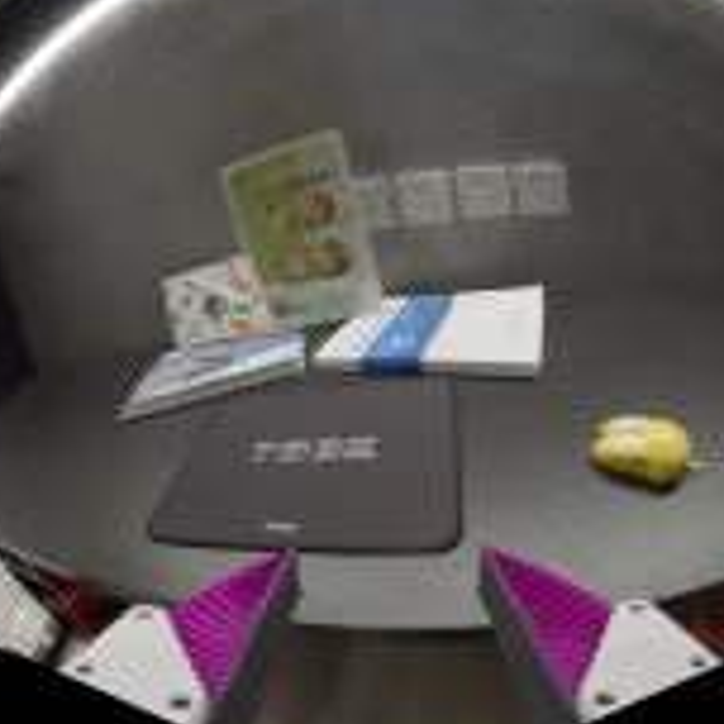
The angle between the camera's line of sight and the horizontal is 25 deg.
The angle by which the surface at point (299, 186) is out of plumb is 0 deg.
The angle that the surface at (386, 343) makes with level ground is 1 deg.
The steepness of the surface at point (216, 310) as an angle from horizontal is 73 deg.
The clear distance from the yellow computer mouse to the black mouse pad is 11.5 cm.
